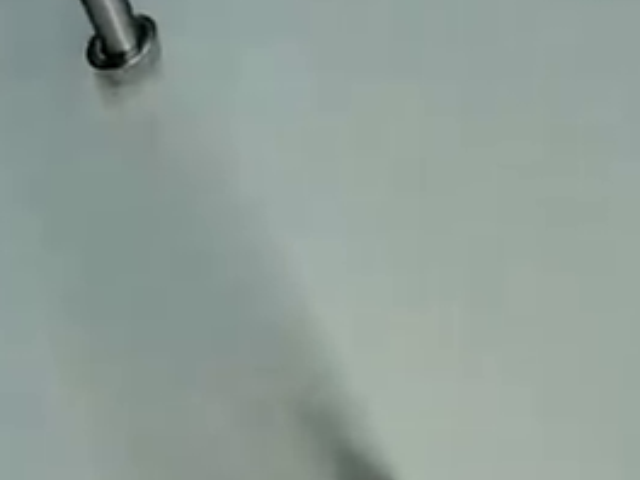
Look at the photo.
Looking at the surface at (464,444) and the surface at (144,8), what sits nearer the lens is the surface at (464,444).
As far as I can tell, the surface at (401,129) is 21.9 cm from the camera.
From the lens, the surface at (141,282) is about 19.5 cm away.
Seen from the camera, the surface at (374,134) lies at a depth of 21.8 cm.
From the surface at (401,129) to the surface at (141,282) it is 12.5 cm.
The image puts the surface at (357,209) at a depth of 20.5 cm.
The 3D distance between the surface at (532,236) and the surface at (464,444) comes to 9.1 cm.
